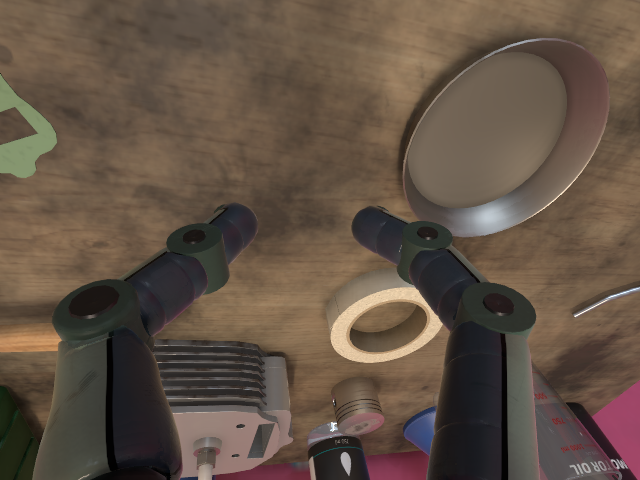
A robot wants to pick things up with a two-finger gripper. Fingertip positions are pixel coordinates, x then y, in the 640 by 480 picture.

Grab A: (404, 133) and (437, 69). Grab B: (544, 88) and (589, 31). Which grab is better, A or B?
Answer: B

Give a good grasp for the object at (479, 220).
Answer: [[545, 83], [591, 35]]

